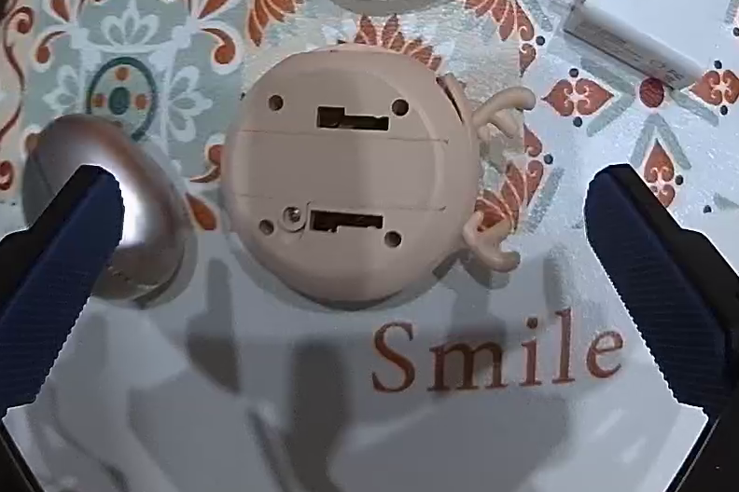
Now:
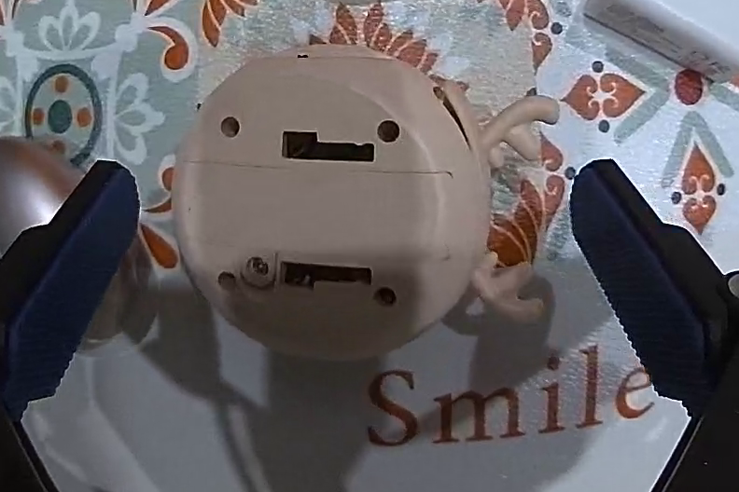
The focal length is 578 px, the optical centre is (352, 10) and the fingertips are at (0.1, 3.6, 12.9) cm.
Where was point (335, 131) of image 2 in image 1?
[358, 107]
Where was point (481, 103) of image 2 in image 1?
[476, 99]
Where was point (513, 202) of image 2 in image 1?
[500, 181]
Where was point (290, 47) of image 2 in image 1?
[321, 47]
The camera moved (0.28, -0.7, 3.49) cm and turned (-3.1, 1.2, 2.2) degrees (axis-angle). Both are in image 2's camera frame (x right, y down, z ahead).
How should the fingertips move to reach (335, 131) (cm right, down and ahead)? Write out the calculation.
Same point in image 1: (358, 107)
Lens distortion: small
Without the rotation = (358, 107) rotated by (3.1, -1.2, -2.2) degrees = (349, 75)
Disparity in y = 75 - 131 = -56 px
Pixels from centre = 75 - 10 = 65 px
Depth = (focal length * move down - pixels from centre * move ahead) / disparity = (578 * (-0.7) - 65 * 3.49) / (-56) = (-404.6 - 226.85) / (-56) = -631.45 / (-56) = 11.3 cm
Right of the camera = (x - centre x) * depth / focal length = (335 - 352) * 11.3 / 578 = -0.3 cm
Down from the camera = (y - centre y) * depth / focal length = (131 - 10) * 11.3 / 578 = 2.4 cm
Offset = (right, down, depth) - fingertips = (-0.3, 2.4, 11.3) - (0.1, 3.6, 12.9) = (-0.4, -1.2, -1.6) cm
If I closed now, would that point be between the fingertips? maybe
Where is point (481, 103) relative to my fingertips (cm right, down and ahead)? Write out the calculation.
Same point in image 1: (476, 99)
Lens distortion: small
Without the rotation = (476, 99) rotated by (3.1, -1.2, -2.2) degrees = (465, 62)
Disparity in y = 62 - 103 = -41 px
Pixels from centre = 62 - 10 = 52 px
Depth = (focal length * move down - pixels from centre * move ahead) / disparity = (578 * (-0.7) - 52 * 3.49) / (-41) = (-404.6 - 181.48) / (-41) = -586.08 / (-41) = 14.3 cm
Right of the camera = (x - centre x) * depth / focal length = (481 - 352) * 14.3 / 578 = 3.2 cm
Down from the camera = (y - centre y) * depth / focal length = (103 - 10) * 14.3 / 578 = 2.3 cm
Offset = (right, down, depth) - fingertips = (3.2, 2.3, 14.3) - (0.1, 3.6, 12.9) = (3.1, -1.3, 1.4) cm
If I closed now, would that point be between the fingertips? no
